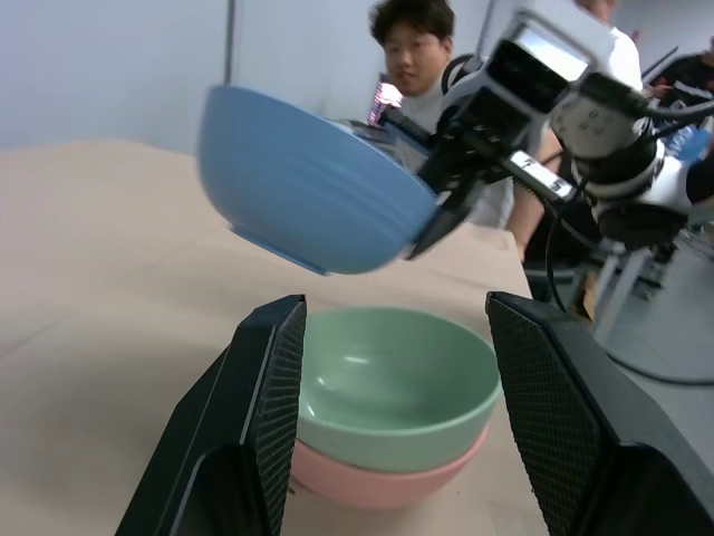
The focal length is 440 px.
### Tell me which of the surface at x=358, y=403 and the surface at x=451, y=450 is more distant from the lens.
The surface at x=358, y=403.

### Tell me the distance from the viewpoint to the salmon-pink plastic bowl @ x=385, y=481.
19.6 centimetres.

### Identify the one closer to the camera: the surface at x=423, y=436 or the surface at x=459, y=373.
The surface at x=423, y=436.

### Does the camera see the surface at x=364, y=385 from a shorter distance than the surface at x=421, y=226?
No.

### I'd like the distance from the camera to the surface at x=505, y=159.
25.9 centimetres.

